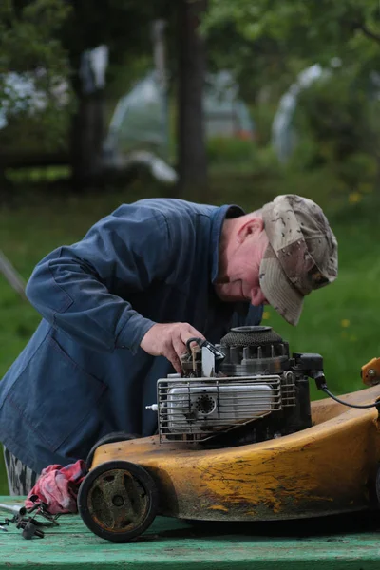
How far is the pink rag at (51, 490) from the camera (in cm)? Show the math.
Opposite edges: (24, 501), (77, 501)
Actual span ≈ 15.8 cm
Span in pixels = 77 - 24 = 53 px
Focal length ≈ 1790 px
Distance from the camera = focal length · actual span / span in pixels = 1790 · 15.8 / 53 = 533.6 cm
